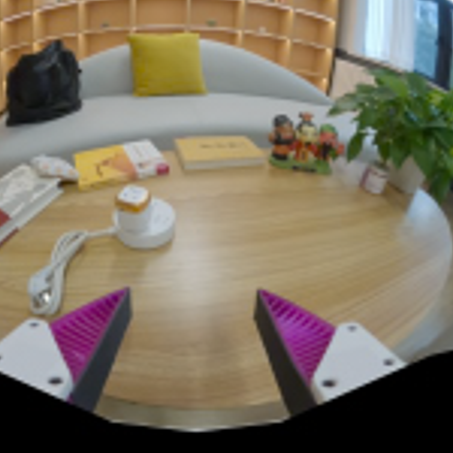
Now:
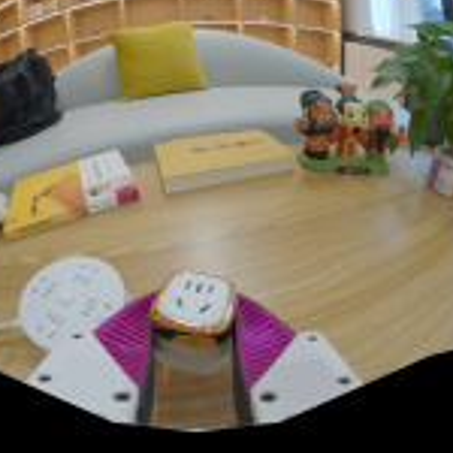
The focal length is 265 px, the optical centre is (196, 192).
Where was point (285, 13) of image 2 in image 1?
[283, 26]
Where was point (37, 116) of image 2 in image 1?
[64, 102]
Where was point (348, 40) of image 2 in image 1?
[339, 57]
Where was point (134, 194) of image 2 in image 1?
[166, 169]
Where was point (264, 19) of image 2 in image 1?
[262, 30]
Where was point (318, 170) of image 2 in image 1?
[280, 167]
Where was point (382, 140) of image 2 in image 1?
[326, 151]
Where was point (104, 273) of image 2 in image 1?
[161, 204]
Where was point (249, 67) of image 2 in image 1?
[243, 79]
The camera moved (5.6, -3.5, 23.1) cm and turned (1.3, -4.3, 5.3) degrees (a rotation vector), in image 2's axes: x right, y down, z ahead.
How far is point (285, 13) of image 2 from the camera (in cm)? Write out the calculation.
In image 1: (283, 26)
Lens distortion: too large to triangulate
Depth by eye ~ 220.7 cm
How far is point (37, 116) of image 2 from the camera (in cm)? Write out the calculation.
In image 1: (64, 102)
Lens distortion: too large to triangulate
Depth by eye ~ 82.4 cm
